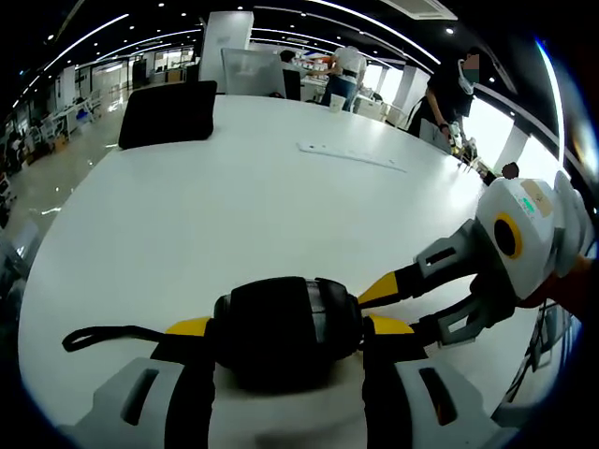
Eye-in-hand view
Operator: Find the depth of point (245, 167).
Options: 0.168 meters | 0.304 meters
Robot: 0.304 meters
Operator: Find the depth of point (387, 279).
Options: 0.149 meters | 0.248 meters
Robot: 0.149 meters
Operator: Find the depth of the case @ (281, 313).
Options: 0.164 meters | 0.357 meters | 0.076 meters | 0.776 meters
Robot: 0.076 meters
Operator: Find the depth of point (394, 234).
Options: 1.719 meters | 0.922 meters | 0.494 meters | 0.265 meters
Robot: 0.265 meters
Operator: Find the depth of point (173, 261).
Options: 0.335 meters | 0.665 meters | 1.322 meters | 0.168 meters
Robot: 0.168 meters
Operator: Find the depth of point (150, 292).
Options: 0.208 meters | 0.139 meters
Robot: 0.139 meters
